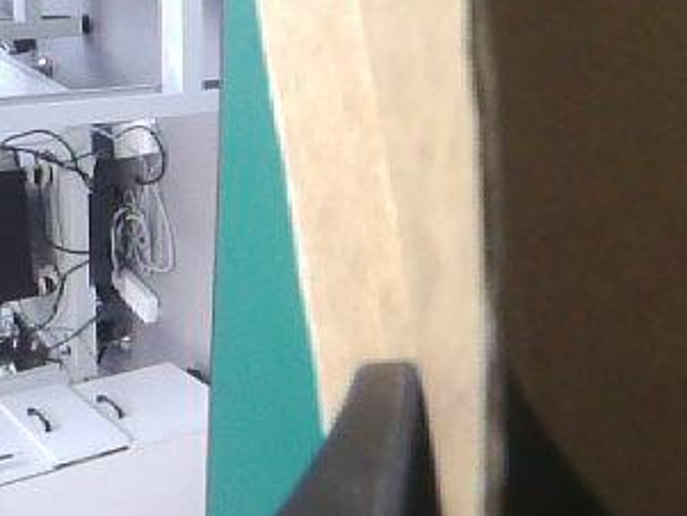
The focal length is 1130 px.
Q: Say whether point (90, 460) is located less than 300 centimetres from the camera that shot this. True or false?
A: true
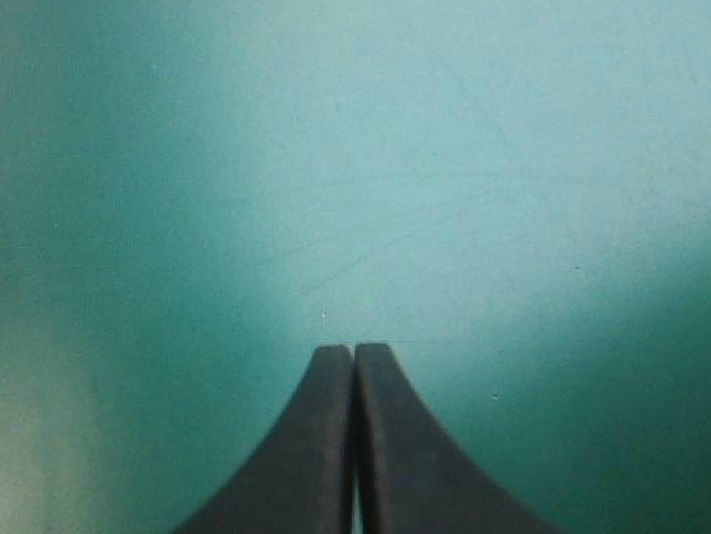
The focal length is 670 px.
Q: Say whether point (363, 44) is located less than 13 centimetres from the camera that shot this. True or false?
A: false
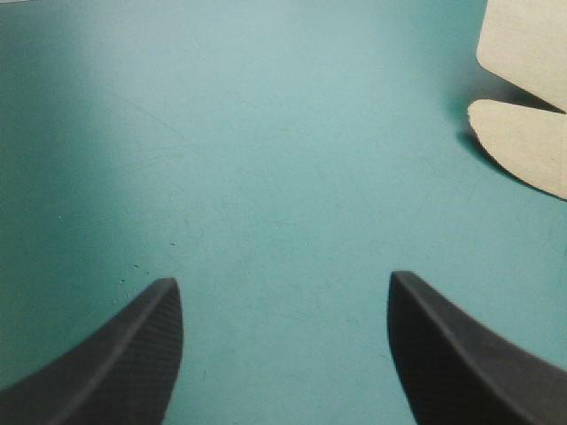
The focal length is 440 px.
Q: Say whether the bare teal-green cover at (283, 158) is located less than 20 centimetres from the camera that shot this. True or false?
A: false
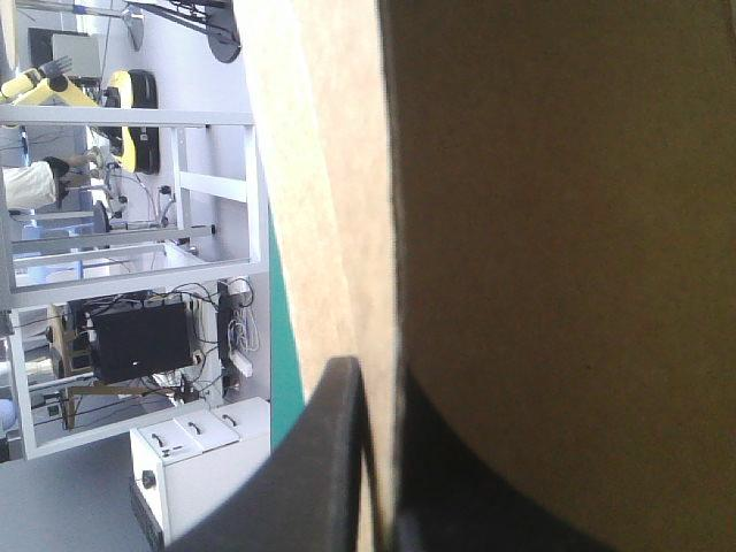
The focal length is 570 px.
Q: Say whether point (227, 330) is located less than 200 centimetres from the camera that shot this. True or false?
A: false
